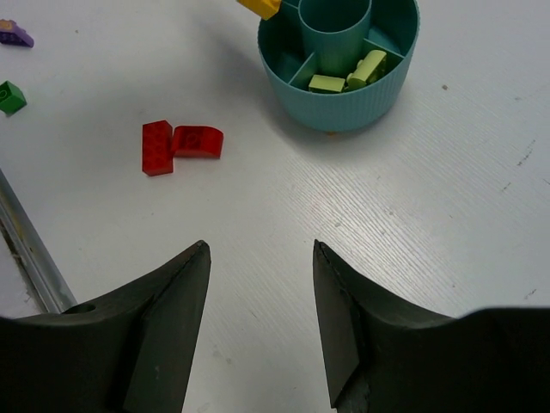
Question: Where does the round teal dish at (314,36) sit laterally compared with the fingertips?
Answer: Something like 39 mm to the right.

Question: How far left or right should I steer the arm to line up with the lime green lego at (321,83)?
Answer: That's 50 mm to the right.

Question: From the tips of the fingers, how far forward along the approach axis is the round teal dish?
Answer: 220 mm.

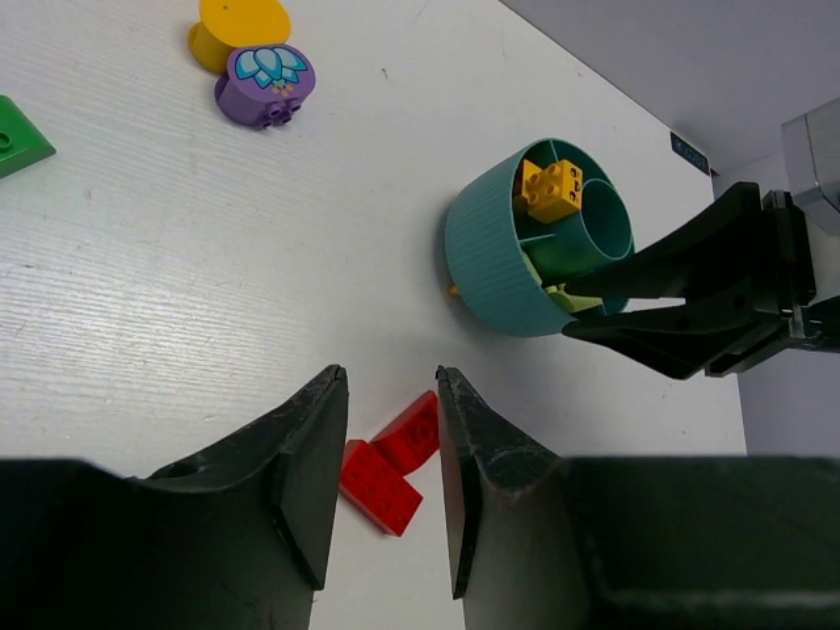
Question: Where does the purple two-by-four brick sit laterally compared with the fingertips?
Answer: Something like 90 mm to the left.

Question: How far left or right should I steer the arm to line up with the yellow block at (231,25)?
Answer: That's 112 mm to the left.

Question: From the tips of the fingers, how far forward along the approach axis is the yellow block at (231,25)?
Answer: 273 mm.

